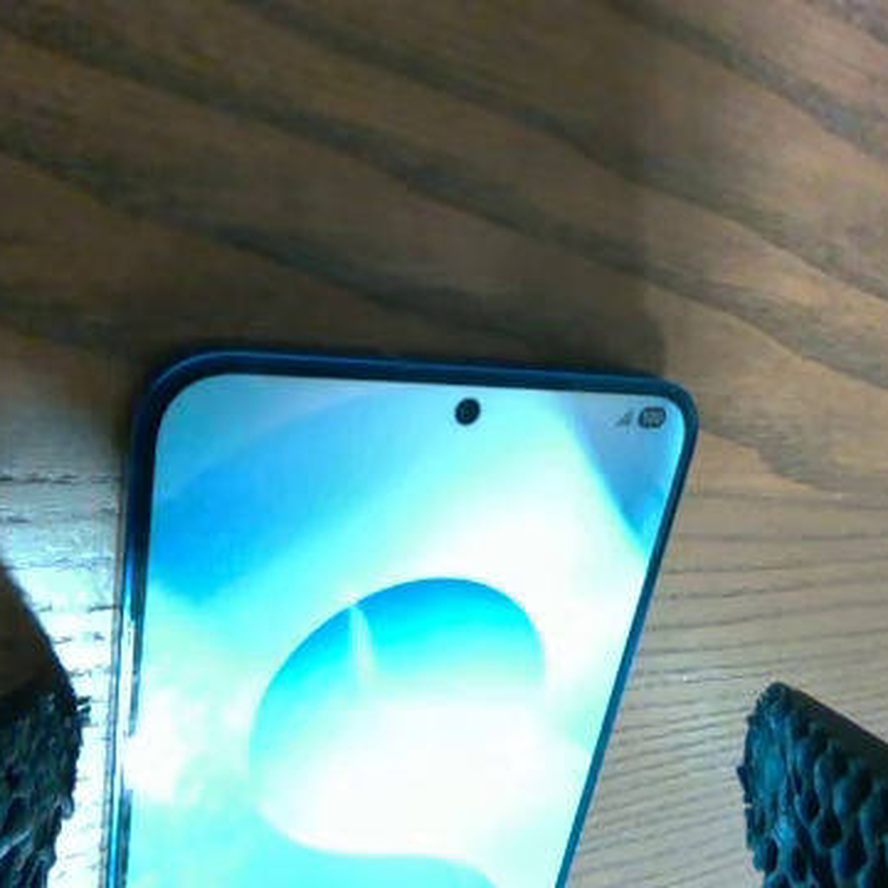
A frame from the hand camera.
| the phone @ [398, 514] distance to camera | 99 mm |
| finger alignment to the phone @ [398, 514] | 1 mm to the left, then 21 mm up |
